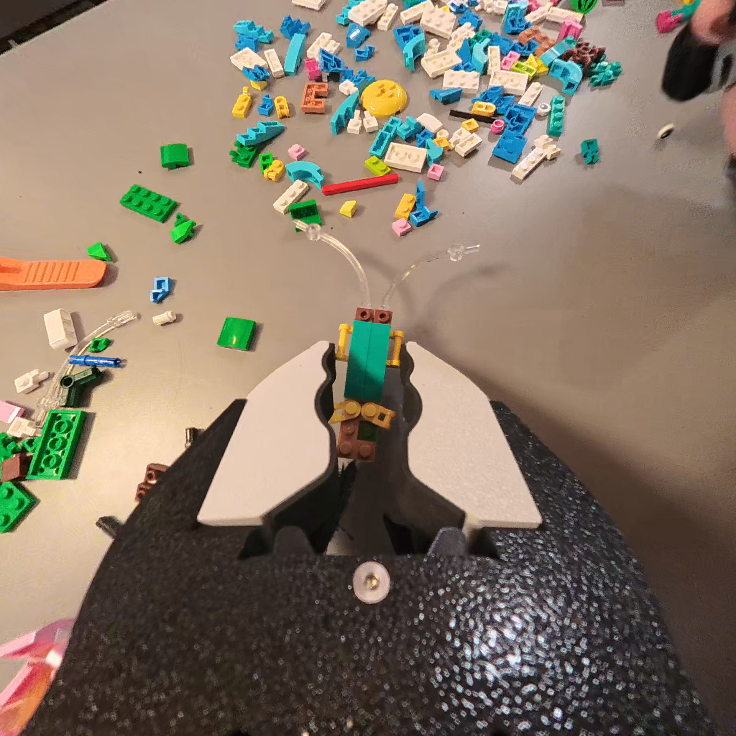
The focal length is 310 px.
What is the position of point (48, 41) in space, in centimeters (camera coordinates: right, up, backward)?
(-25.3, 25.9, -24.5)

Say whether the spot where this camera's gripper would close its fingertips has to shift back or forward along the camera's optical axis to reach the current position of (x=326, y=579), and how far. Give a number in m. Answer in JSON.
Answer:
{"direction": "back", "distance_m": 0.094}

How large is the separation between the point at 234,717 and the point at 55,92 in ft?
1.23

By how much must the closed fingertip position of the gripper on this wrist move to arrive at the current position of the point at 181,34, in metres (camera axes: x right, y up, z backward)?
(-0.147, 0.252, -0.098)

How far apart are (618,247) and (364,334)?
16.0 centimetres

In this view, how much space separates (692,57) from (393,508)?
253 millimetres

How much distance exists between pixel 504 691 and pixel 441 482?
34mm

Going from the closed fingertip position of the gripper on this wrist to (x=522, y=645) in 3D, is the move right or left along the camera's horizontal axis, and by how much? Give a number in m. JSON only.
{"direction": "right", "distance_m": 0.021}

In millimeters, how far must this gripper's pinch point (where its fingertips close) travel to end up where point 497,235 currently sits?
107

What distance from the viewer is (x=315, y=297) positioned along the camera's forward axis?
0.562 ft

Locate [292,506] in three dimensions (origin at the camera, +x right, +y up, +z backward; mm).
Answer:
(-16, -30, -66)

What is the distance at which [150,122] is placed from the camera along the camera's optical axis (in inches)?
8.46

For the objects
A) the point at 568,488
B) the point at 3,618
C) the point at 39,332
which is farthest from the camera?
the point at 39,332

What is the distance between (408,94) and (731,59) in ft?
0.54

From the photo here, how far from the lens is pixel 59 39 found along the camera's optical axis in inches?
9.63

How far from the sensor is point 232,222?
7.40 inches

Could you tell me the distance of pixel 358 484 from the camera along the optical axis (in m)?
0.14

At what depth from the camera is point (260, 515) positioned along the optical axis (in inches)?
2.47

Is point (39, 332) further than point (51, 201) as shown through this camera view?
No

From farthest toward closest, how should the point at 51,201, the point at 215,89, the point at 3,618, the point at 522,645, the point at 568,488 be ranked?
1. the point at 215,89
2. the point at 51,201
3. the point at 3,618
4. the point at 568,488
5. the point at 522,645

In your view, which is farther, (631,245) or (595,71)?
(595,71)

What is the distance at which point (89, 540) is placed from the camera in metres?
0.14

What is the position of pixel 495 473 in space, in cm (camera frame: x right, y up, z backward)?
(3.0, -2.5, -7.2)

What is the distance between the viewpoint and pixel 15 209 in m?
0.20

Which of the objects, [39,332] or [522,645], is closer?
[522,645]

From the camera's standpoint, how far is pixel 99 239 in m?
0.19

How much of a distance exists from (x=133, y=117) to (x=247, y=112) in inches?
3.18
